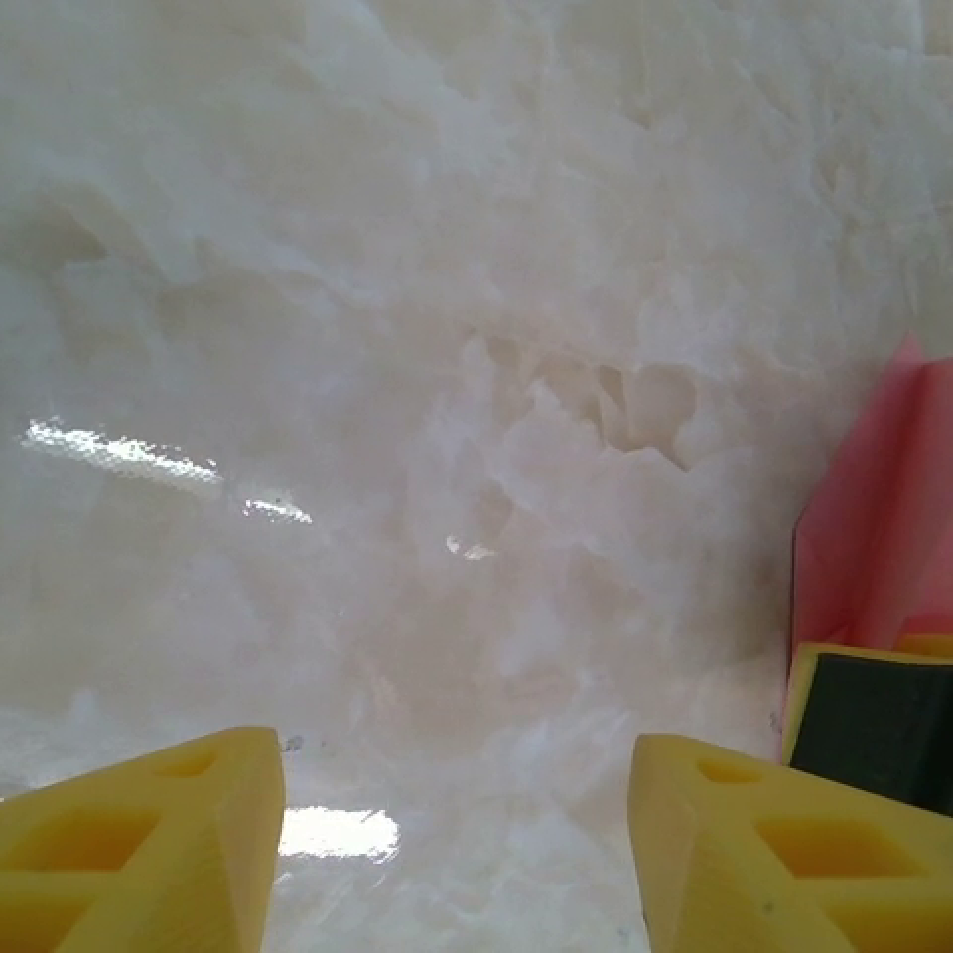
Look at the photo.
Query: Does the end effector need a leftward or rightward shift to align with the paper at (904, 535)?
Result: right
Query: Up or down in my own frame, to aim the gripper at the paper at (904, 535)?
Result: down
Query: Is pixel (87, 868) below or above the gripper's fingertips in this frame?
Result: below
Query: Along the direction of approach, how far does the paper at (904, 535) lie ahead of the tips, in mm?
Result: 174 mm
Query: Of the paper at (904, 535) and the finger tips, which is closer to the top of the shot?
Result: the paper at (904, 535)
